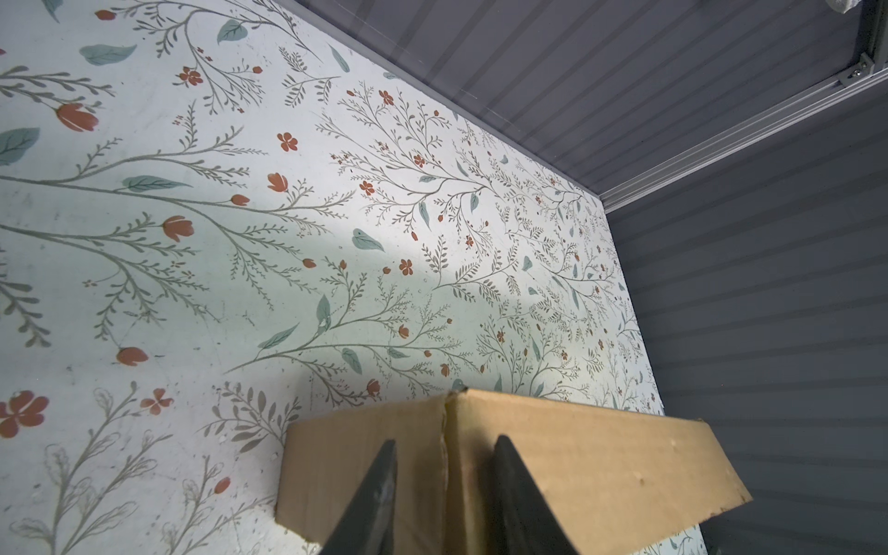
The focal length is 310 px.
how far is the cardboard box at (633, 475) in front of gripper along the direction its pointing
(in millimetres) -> Approx. 26 mm.
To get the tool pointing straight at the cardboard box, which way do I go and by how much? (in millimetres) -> 86 mm right and 49 mm down.
